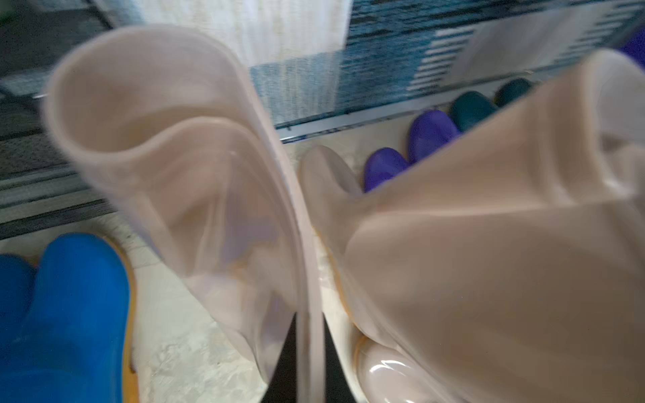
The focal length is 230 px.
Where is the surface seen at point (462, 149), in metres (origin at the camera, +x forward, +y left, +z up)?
(0.115, -0.077, 0.022)

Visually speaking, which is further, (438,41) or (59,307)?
(438,41)

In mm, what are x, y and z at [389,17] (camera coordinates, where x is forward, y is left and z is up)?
(280, -97, 207)

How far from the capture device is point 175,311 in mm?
288

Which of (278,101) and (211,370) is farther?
(278,101)

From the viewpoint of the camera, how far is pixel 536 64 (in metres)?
0.467

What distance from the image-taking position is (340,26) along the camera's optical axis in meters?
0.270

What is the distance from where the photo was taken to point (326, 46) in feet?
0.939

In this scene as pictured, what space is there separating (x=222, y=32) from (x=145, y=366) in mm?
366

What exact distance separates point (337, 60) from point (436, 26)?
0.473 feet

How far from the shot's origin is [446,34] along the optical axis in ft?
1.085

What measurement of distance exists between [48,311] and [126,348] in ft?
0.275

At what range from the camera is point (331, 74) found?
0.329 metres

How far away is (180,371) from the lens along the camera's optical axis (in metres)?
0.268

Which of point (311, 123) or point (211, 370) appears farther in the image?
point (311, 123)

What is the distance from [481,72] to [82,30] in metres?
0.584

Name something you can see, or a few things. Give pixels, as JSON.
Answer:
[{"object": "standing beige boot", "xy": [167, 182]}]

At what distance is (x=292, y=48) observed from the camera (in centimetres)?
27.5
